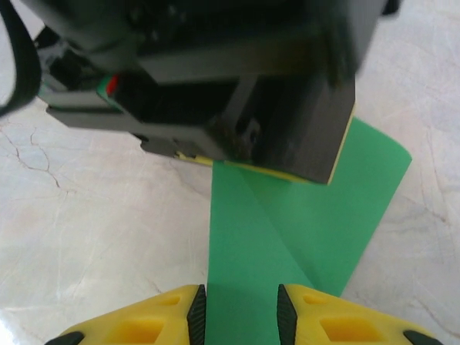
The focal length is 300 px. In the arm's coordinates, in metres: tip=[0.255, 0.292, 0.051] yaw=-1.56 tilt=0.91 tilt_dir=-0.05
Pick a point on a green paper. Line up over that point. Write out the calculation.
Green paper: at (280, 231)
Going straight down, the gripper lands at: (235, 308)
Error right in the image ~ 0.022 m
Error up in the image ~ 0.035 m
Image right, in the arm's axes = (cos(yaw), sin(yaw)) = (cos(-1.56), sin(-1.56)) = (0.011, -1.000)
Image up, in the arm's axes = (-sin(yaw), cos(yaw)) = (1.000, 0.011)
Move = error right * image right + error up * image up = 0.022 * (0.011, -1.000) + 0.035 * (1.000, 0.011) = (0.035, -0.022) m
New position = tip + move = (0.255, 0.292) + (0.035, -0.022) = (0.290, 0.270) m
Length of the move = sqrt(0.035**2 + (-0.022)**2) = 0.041 m
Lined up before the move (within 0.02 m)? 0.041 >= 0.02, so no
